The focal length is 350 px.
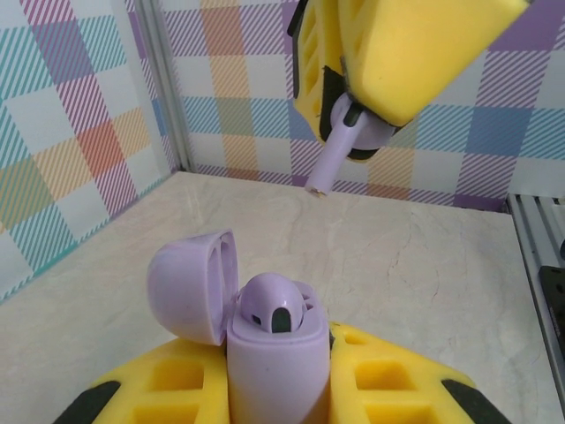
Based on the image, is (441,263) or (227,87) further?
(227,87)

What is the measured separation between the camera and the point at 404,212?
2.071 ft

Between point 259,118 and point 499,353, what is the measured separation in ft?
2.015

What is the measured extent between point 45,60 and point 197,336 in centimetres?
67.3

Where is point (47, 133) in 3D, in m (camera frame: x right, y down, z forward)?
(-0.387, -0.133, 0.577)

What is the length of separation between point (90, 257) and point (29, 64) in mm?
322

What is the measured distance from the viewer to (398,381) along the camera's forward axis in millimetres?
65

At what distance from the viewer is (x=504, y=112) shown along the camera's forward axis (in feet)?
1.940

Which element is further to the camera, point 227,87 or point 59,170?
point 227,87

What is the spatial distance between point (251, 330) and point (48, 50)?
685 millimetres

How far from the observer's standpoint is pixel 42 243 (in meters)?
0.593

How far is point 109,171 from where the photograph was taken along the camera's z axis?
705mm

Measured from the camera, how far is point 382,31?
74 millimetres

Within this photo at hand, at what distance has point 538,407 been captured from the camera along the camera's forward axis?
0.336 metres

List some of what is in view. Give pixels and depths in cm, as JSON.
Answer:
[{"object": "pale lavender charging case", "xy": [278, 363], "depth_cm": 5.8}]

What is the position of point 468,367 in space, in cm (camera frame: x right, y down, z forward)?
(20.8, 16.9, 37.5)

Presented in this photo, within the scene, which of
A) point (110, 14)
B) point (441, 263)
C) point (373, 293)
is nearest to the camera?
point (373, 293)

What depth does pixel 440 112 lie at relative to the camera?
2.068 ft
